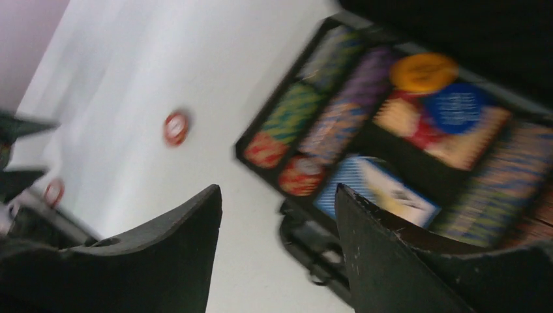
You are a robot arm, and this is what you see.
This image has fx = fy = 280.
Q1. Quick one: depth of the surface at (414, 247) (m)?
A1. Approximately 0.067 m.

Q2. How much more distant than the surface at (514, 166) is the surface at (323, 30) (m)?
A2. The gap is 0.085 m.

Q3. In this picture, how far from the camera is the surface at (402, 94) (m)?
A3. The camera is 0.281 m from the surface at (402, 94).

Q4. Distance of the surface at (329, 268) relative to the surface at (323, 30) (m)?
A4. 0.272 m or so.

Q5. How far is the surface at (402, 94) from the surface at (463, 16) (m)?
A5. I'd say 0.079 m.

